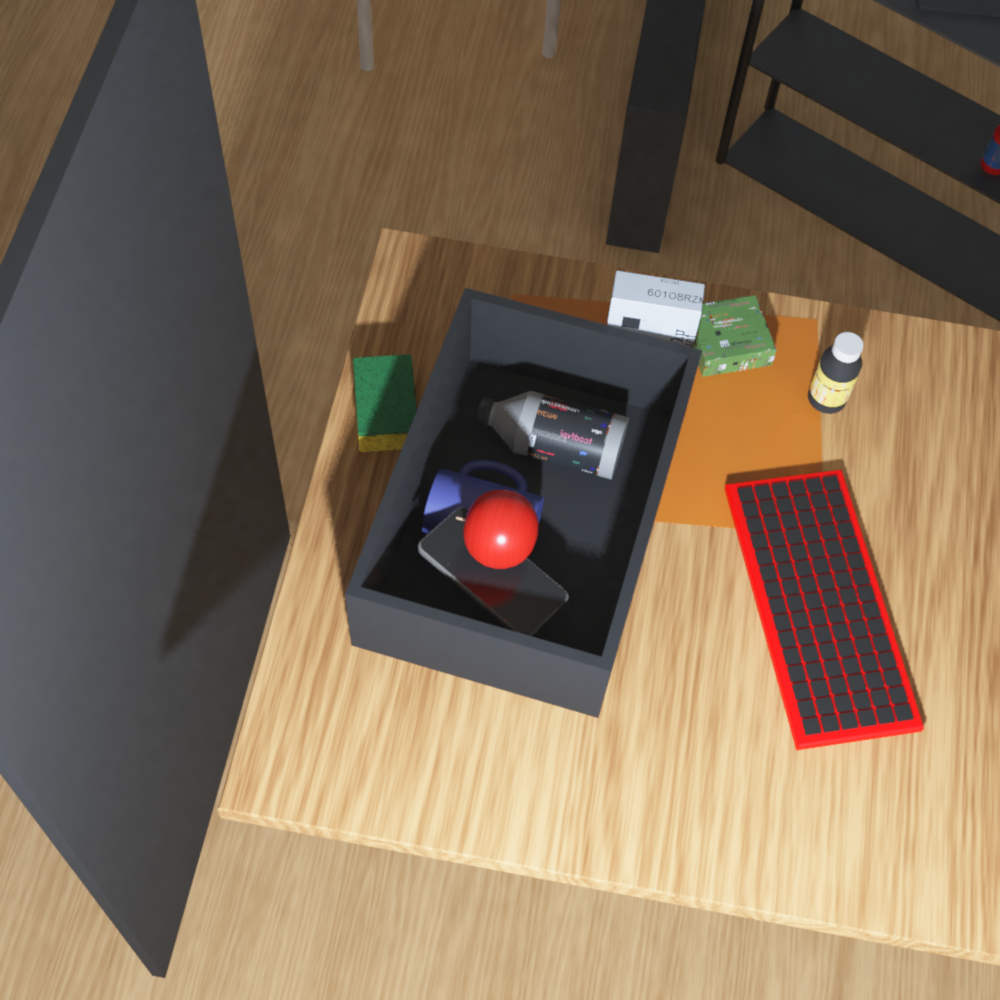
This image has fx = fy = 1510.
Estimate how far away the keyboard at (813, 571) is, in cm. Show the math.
Actual size ≈ 29.8 cm
Edges: (788, 476), (860, 740)
Size in the image = sqrt((860 - 788)^2 + (740 - 476)^2) = 274 px
Depth = focal length * actual size / size in the image = 1510 * 29.8 / 274 = 164.2 cm
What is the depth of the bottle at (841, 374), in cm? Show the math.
Actual size ≈ 4.3 cm
Edges: (818, 365), (855, 380)
Size in the image = sqrt((855 - 818)^2 + (380 - 365)^2) = 40 px
Depth = focal length * actual size / size in the image = 1510 * 4.3 / 40 = 162.3 cm
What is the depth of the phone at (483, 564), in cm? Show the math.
Actual size ≈ 14.6 cm
Edges: (438, 525), (548, 619)
Size in the image = sqrt((548 - 438)^2 + (619 - 525)^2) = 145 px
Depth = focal length * actual size / size in the image = 1510 * 14.6 / 145 = 152.0 cm
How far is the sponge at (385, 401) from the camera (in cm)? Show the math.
Actual size ≈ 10.5 cm
Edges: (382, 356), (389, 449)
Size in the image = sqrt((389 - 382)^2 + (449 - 356)^2) = 93 px
Depth = focal length * actual size / size in the image = 1510 * 10.5 / 93 = 170.5 cm
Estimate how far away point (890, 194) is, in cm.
299.4
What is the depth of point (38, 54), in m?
3.100
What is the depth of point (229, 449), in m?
2.037
